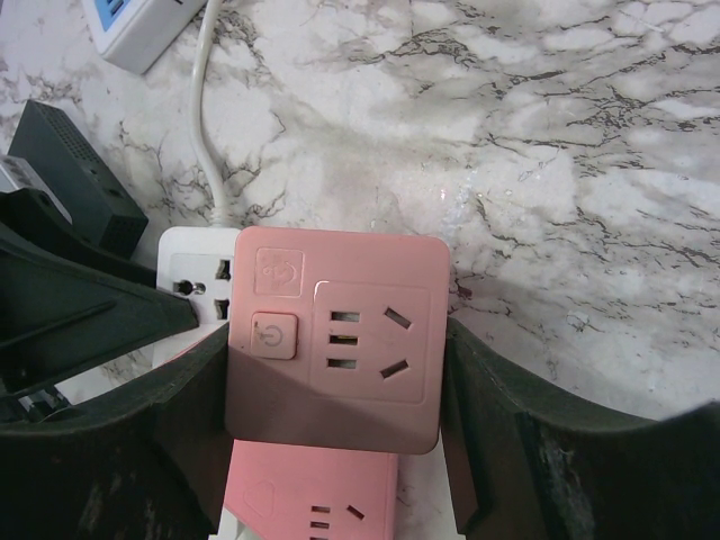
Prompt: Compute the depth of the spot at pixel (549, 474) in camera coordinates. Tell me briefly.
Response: Measured from the camera, the spot at pixel (549, 474) is 2.5 inches away.

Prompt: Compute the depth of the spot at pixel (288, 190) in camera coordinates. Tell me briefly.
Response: Measured from the camera, the spot at pixel (288, 190) is 9.5 inches away.

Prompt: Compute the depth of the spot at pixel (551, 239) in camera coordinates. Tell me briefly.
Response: Measured from the camera, the spot at pixel (551, 239) is 6.9 inches away.

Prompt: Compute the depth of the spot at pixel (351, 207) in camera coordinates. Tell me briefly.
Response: Measured from the camera, the spot at pixel (351, 207) is 8.7 inches away.

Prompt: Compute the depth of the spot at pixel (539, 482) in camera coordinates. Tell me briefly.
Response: Measured from the camera, the spot at pixel (539, 482) is 2.6 inches away.

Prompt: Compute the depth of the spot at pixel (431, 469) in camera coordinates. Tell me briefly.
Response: Measured from the camera, the spot at pixel (431, 469) is 7.7 inches away.

